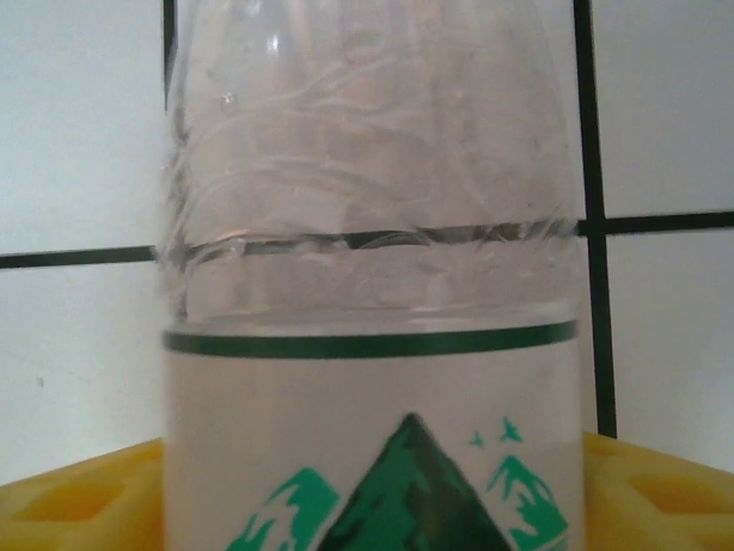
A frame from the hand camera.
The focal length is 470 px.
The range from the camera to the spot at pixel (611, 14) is 105 mm.
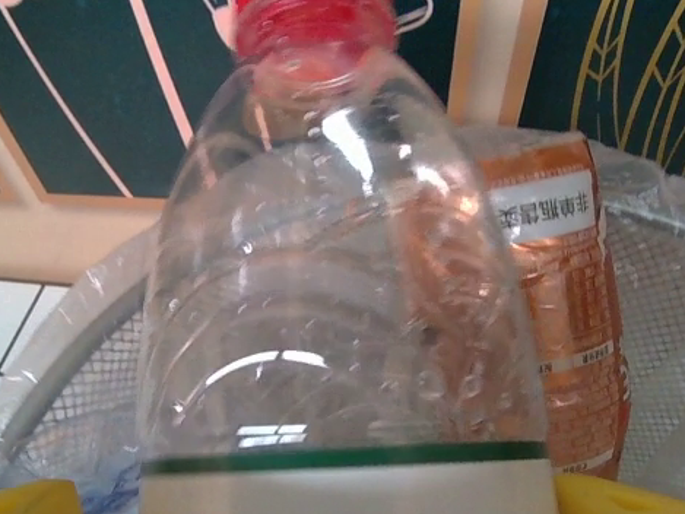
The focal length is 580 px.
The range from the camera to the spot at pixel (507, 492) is 69 mm.
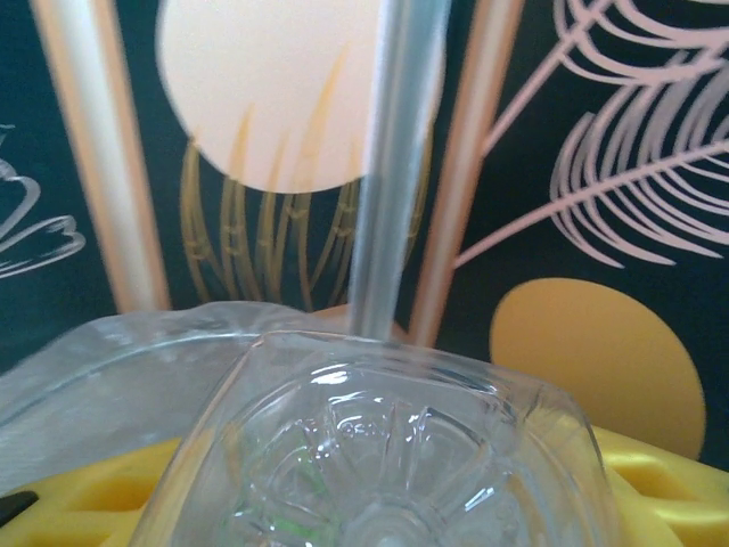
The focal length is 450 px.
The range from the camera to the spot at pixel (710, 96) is 235 mm.
